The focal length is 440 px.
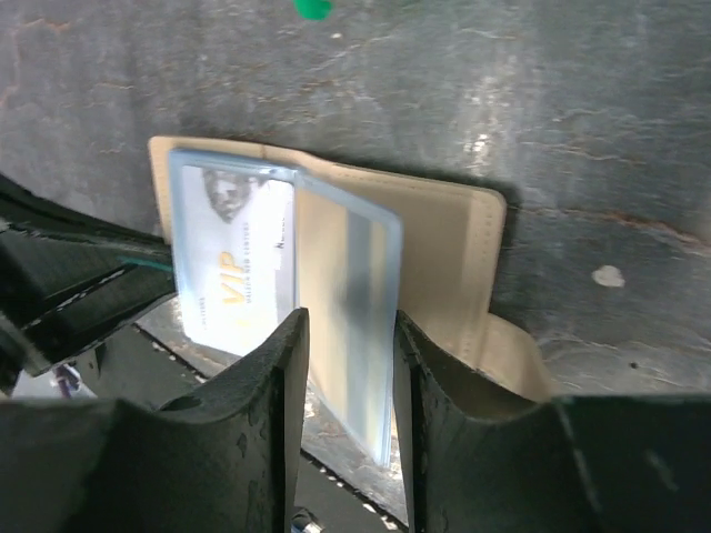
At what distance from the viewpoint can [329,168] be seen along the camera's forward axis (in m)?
0.15

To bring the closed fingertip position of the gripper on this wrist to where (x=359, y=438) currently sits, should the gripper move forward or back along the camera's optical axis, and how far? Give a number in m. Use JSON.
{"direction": "forward", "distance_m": 0.031}

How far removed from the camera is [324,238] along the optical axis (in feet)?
0.53

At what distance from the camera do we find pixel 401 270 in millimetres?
148

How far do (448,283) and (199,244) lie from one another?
0.370 ft

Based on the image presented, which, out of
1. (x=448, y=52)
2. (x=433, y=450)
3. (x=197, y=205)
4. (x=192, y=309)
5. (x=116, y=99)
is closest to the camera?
(x=433, y=450)

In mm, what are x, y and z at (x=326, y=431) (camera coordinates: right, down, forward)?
(-14, 82, 217)

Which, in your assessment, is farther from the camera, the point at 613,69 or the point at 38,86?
the point at 38,86

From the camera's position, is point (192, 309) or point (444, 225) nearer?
point (444, 225)

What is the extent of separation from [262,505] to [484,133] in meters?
0.11

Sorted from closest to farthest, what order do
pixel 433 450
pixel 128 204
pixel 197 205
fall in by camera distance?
1. pixel 433 450
2. pixel 197 205
3. pixel 128 204

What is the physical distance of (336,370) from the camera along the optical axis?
0.576ft

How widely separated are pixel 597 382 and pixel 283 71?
15.0 cm

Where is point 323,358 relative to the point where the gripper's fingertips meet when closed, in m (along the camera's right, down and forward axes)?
(-0.010, 0.019, 0.030)

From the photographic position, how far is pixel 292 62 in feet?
0.52

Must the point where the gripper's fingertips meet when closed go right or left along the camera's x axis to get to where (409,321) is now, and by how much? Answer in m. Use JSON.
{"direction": "right", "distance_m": 0.019}

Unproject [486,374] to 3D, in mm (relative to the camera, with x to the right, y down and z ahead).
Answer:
(45, 36, 147)

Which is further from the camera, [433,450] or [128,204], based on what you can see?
[128,204]

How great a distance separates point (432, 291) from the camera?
14.4cm

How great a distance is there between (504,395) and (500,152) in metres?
0.08

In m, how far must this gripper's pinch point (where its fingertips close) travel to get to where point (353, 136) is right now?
0.06

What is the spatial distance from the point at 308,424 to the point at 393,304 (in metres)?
0.11

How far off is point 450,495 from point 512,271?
8.3 centimetres

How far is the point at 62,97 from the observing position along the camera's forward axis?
0.26 m

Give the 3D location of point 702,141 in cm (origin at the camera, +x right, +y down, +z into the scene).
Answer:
(8.0, -2.9, 9.9)

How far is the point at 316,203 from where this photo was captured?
16.0 centimetres

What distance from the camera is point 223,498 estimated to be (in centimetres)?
6.1
